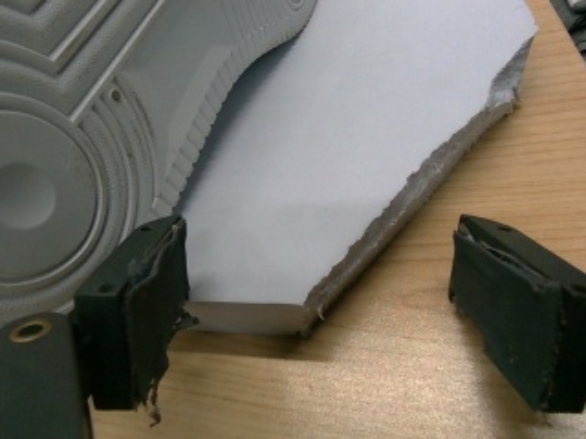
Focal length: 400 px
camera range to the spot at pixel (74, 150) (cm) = 9
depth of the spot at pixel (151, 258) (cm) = 8
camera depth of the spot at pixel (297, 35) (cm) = 19
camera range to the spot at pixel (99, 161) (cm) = 9
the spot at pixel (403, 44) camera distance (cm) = 16
